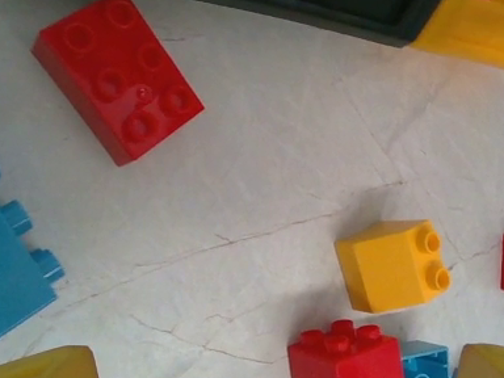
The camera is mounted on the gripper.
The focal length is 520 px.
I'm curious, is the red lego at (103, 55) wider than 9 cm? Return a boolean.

false

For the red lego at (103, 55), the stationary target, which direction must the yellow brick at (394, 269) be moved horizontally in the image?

left

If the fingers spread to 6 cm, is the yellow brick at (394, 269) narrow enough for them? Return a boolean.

true

